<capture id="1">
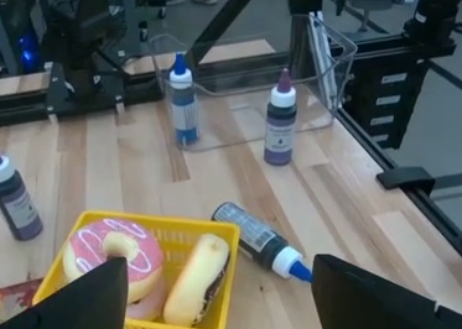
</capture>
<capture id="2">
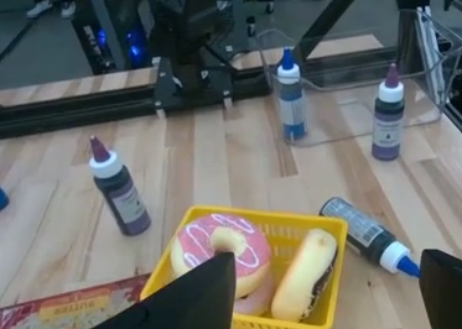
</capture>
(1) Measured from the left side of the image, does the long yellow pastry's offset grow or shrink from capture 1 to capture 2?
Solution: grow
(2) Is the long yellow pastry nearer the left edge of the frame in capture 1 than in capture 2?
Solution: yes
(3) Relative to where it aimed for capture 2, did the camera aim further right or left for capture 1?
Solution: right
